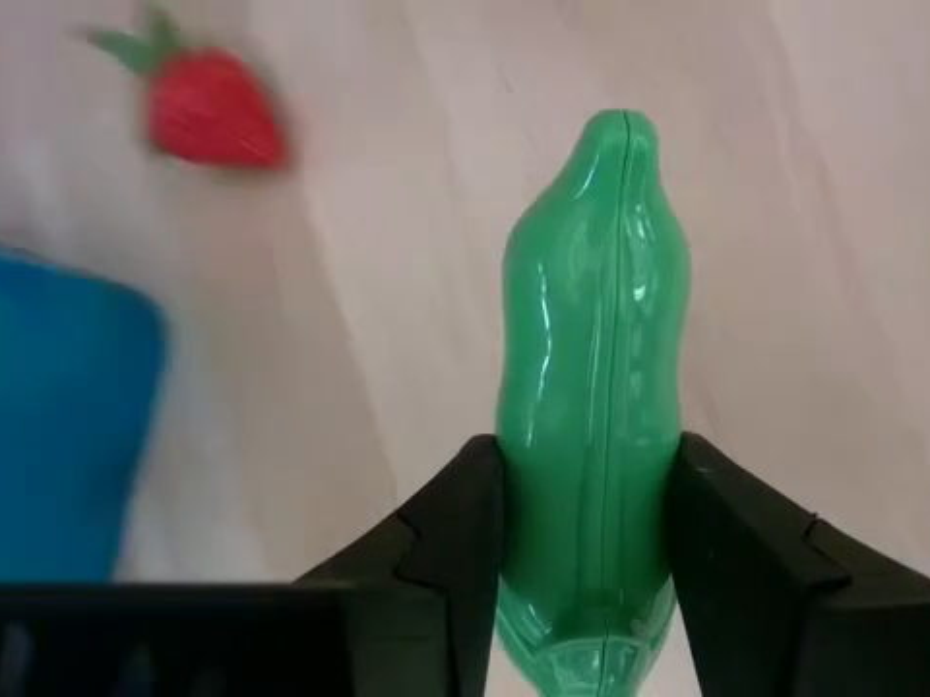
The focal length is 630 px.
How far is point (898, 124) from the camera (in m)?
0.157
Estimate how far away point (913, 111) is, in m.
0.156
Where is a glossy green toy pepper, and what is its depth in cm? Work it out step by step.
Pixel: (595, 258)
Edges: (500, 399), (678, 408)
Apparent size = √((678 - 500)² + (408 - 399)²) = 178 px
True size ≈ 2.7 cm
Distance = focal length · true size / apparent size = 630 · 2.7 / 178 = 9.6 cm
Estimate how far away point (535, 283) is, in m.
0.091
